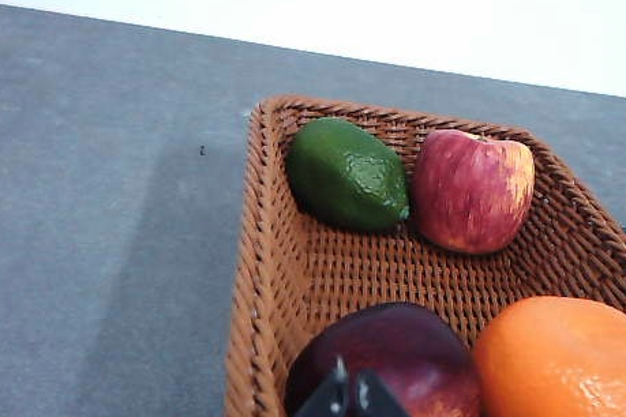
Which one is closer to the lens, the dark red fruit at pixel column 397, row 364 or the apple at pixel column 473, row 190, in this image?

dark red fruit

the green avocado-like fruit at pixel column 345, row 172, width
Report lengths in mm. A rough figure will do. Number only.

81

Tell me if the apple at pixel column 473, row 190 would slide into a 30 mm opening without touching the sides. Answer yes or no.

no

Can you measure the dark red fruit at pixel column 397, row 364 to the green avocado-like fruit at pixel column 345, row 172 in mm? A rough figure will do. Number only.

166

